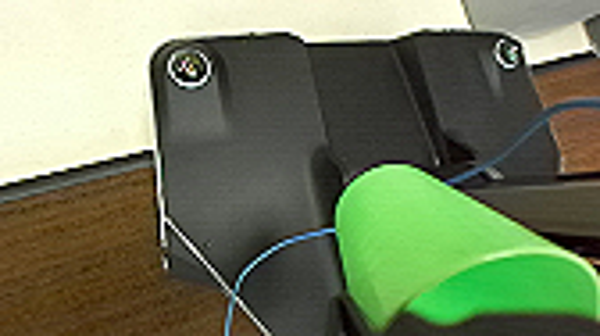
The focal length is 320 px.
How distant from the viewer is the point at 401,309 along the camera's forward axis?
0.103 m

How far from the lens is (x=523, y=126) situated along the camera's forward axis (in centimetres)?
55.3

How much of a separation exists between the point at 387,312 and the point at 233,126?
35.7 cm

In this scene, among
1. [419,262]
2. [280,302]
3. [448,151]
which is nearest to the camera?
[419,262]

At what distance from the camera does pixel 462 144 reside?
0.508m

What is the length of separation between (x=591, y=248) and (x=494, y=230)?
0.559 ft

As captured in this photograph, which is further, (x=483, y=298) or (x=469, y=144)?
(x=469, y=144)

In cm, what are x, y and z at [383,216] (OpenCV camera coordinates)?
(3.7, 2.1, 14.4)

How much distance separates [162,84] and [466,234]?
0.410 meters

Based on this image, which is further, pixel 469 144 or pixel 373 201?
pixel 469 144

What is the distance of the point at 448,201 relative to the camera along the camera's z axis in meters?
0.138

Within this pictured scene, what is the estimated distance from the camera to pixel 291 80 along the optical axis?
460mm

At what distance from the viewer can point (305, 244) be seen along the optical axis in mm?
402

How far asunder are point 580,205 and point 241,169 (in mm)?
331

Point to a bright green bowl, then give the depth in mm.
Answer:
(430,244), 113 mm

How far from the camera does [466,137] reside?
521 millimetres

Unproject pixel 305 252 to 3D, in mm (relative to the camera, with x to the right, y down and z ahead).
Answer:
(7, 104, 401)

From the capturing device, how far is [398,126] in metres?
0.532
